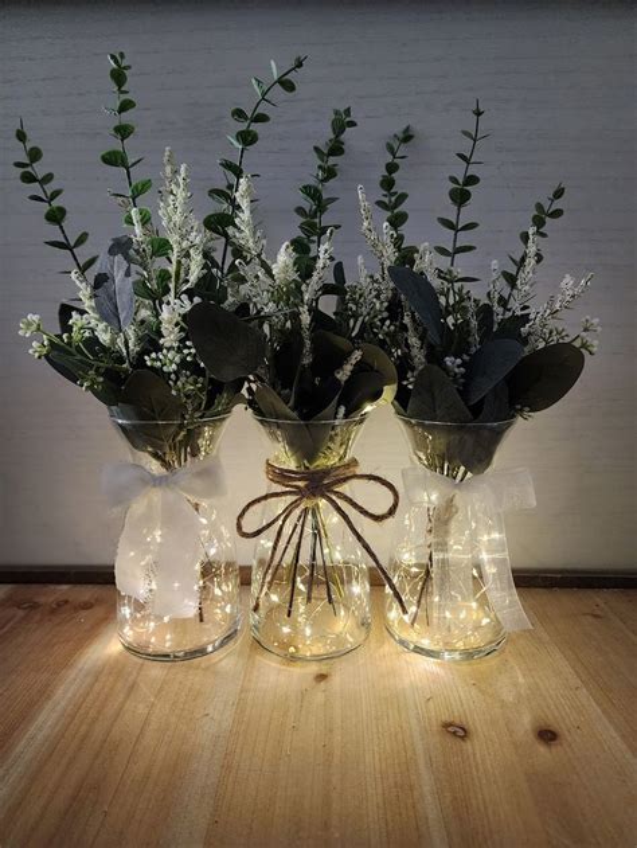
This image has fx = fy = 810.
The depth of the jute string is 540 mm.
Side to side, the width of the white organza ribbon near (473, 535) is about 72 mm.
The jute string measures 107 mm across.
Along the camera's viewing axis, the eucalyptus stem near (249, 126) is 528 mm out.
